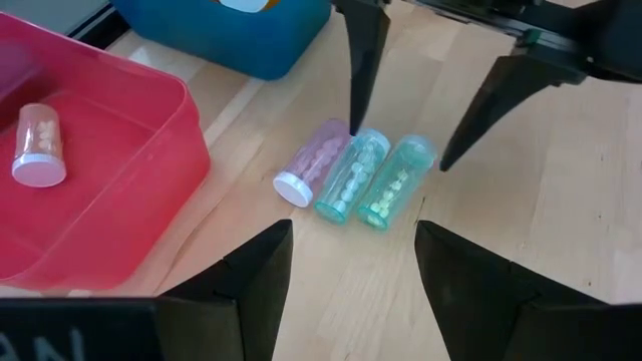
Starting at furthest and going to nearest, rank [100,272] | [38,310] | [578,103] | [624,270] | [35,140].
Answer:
[578,103] > [35,140] > [624,270] > [100,272] > [38,310]

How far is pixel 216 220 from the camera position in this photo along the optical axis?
216mm

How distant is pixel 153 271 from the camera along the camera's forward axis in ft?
0.655

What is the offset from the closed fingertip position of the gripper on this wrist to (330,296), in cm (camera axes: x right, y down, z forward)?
(-0.6, 4.7, 8.1)

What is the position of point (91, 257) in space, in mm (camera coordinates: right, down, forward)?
(-115, 36, 159)

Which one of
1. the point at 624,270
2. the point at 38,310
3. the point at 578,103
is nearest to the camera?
the point at 38,310

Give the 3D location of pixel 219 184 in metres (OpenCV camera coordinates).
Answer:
(-0.074, 0.000, 0.230)

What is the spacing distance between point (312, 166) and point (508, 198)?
0.134 m

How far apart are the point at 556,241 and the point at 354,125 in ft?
0.480

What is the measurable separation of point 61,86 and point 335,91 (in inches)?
9.10

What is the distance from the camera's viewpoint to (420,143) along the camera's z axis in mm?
211

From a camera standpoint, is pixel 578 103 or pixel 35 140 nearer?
pixel 35 140

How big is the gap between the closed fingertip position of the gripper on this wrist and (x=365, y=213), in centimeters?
9.4

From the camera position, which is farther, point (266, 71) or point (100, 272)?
point (266, 71)

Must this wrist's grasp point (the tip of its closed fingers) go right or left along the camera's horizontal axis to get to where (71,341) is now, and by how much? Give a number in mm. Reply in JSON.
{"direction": "left", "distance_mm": 38}

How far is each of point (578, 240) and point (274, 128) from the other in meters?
0.220

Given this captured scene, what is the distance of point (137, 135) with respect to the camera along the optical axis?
9.95 inches

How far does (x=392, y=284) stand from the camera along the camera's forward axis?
0.193m

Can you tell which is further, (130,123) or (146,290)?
(130,123)

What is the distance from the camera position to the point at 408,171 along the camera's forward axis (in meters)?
0.210

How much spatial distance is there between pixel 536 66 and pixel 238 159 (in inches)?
7.44

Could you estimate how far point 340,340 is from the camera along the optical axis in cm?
17.8

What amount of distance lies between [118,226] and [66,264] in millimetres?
28

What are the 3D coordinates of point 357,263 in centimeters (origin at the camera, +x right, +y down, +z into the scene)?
(2.1, 4.8, 19.9)

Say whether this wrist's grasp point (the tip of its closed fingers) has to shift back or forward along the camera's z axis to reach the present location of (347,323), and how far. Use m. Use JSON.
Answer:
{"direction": "forward", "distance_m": 0.073}

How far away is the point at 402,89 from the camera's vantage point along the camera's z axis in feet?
0.887

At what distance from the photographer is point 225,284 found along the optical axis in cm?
6.5
